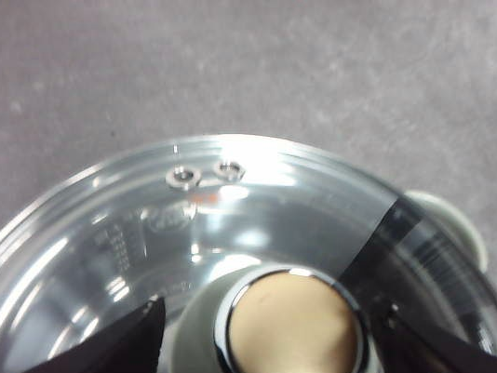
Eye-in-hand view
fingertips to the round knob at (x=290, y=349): 1.8 cm.
